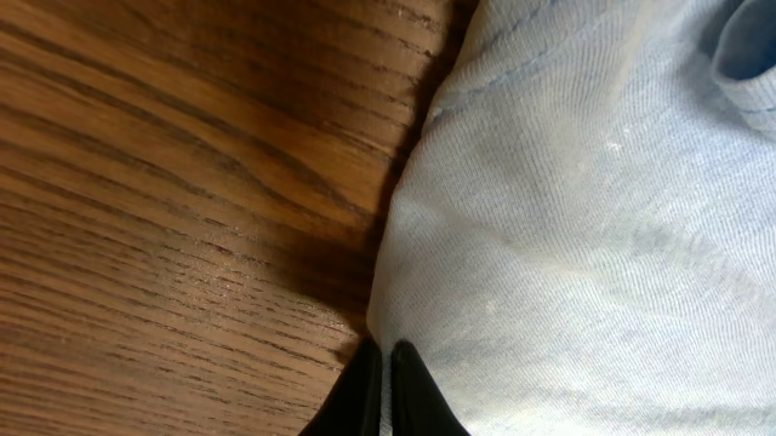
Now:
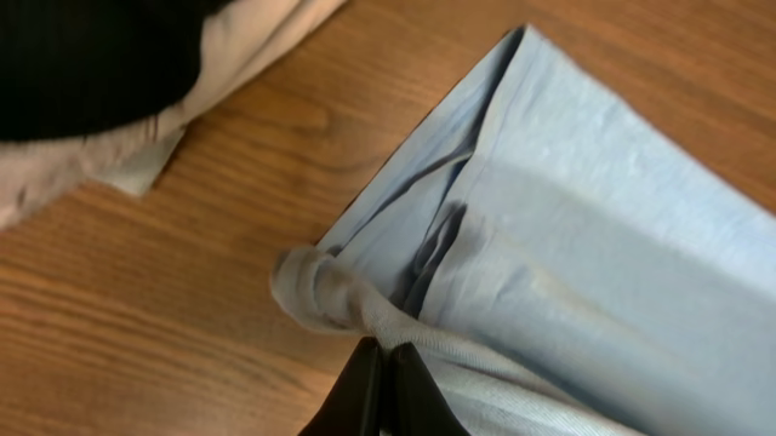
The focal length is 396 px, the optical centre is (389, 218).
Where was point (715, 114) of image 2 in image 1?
out of view
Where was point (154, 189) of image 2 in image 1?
out of view
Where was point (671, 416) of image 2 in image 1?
out of view
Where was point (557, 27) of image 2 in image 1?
out of view
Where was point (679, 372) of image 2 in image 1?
out of view
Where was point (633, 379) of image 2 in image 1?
out of view
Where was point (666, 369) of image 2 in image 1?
out of view
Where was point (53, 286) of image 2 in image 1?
out of view
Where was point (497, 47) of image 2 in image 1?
out of view
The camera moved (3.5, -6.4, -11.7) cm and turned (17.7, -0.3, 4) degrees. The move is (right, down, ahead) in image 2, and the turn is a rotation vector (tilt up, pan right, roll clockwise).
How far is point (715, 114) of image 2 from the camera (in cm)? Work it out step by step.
Same point in image 1: out of view, so can't triangulate
Depth by eye ≈ 21.2 cm
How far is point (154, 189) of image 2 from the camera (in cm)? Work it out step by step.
Same point in image 1: out of view, so can't triangulate
Depth by eye ≈ 18.5 cm
